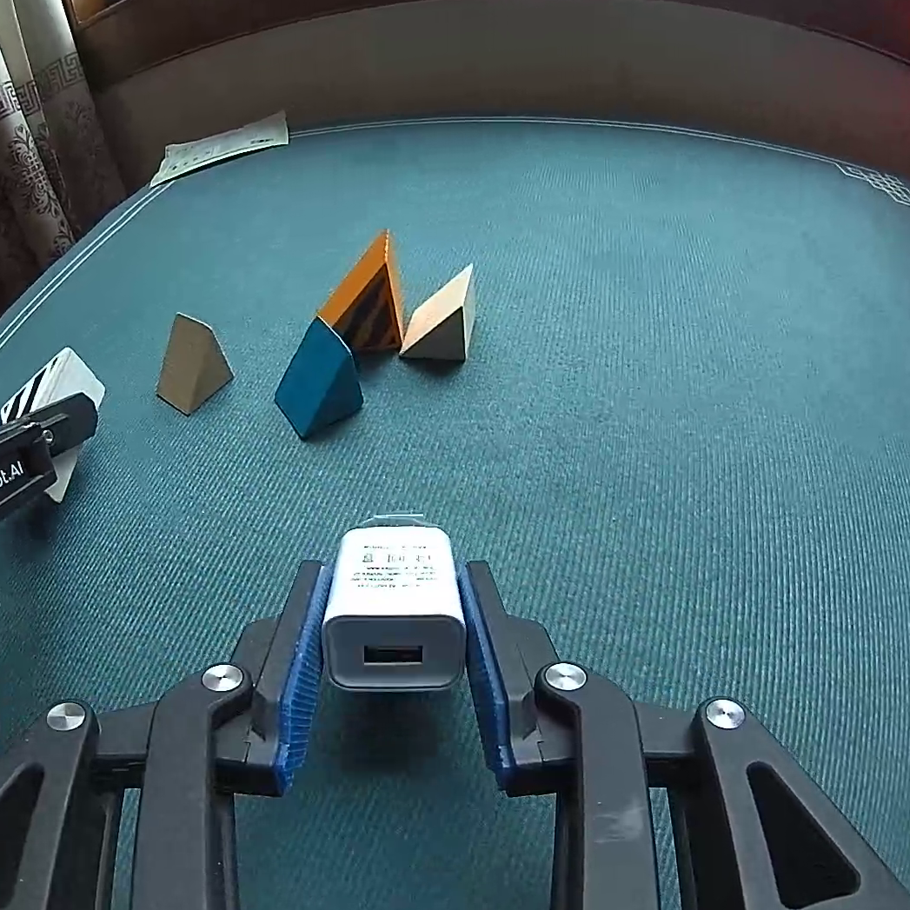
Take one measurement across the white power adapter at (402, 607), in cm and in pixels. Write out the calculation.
True size ≈ 2.6 cm
Opposite edges: (327, 607), (461, 607)
Size in pixels = 461 − 327 = 134 px
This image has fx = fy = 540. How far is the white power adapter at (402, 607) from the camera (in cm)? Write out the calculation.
Depth = focal length × true size / size in pixels = 540 × 2.6 / 134 = 10.5 cm
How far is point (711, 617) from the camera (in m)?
0.126
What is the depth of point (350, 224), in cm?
30.6
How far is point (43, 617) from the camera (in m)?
0.159
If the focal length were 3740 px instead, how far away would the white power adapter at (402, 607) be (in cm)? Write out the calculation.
Depth = focal length × true size / size in pixels = 3740 × 2.6 / 134 = 72.6 cm
